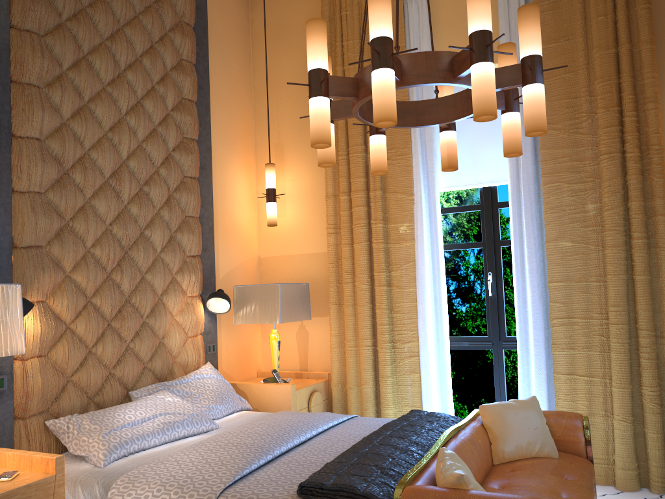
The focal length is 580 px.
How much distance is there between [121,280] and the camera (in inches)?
141

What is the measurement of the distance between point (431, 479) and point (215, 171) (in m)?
3.16

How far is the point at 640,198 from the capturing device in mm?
3672

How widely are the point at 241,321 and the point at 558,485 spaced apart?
8.23 feet

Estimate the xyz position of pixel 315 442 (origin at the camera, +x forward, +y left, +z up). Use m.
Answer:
(3.03, 0.09, -0.95)

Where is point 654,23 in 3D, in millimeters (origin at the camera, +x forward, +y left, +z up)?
(3863, -2163, 1599)

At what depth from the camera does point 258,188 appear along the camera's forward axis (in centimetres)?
519

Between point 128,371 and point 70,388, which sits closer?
point 70,388

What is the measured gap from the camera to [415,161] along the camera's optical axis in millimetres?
4405

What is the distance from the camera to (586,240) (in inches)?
153

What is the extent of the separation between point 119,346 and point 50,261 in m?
0.69

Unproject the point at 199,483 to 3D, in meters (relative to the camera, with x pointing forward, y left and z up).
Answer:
(2.46, 0.57, -0.95)

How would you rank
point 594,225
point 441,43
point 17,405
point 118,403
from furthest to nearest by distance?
point 441,43 > point 594,225 > point 118,403 > point 17,405

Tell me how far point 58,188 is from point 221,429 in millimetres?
1698

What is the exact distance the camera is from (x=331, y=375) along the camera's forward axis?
460cm

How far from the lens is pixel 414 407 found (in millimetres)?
4351

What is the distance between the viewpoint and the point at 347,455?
259 cm

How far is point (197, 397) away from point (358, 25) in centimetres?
311

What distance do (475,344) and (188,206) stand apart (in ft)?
8.03

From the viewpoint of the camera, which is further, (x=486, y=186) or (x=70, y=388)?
(x=486, y=186)

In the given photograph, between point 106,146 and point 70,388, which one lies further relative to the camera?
point 106,146

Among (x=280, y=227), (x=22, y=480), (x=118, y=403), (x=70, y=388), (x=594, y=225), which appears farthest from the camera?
(x=280, y=227)

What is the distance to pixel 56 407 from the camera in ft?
10.2
